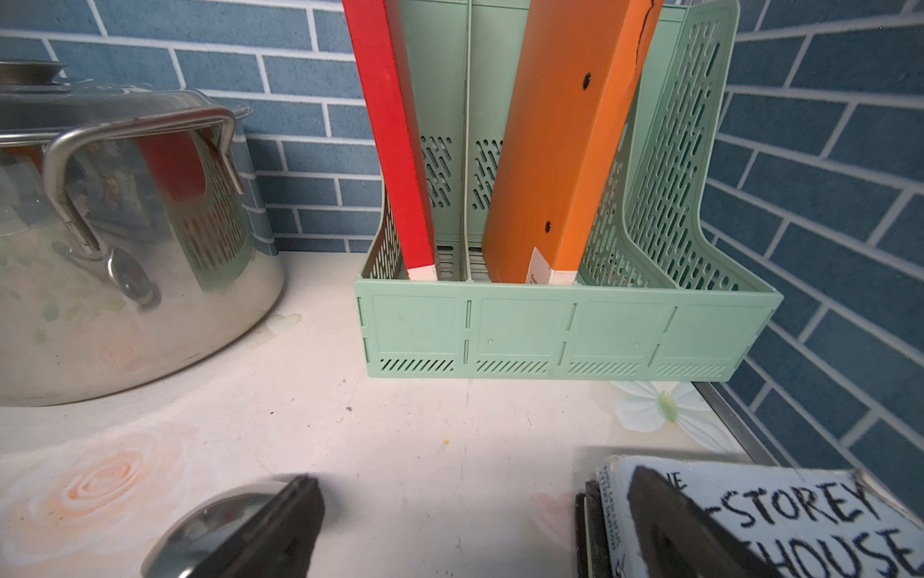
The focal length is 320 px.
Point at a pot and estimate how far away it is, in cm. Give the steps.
Position in the image: (136, 275)
Edge pixels: (141, 91), (141, 383)
Span in pixels = 383 - 91 = 292 px
Actual span ≈ 20.2 cm
Depth = focal length × actual span / span in pixels = 320 × 20.2 / 292 = 22.1 cm
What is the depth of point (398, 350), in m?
0.27
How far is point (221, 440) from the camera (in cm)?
23.2
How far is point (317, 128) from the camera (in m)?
0.42
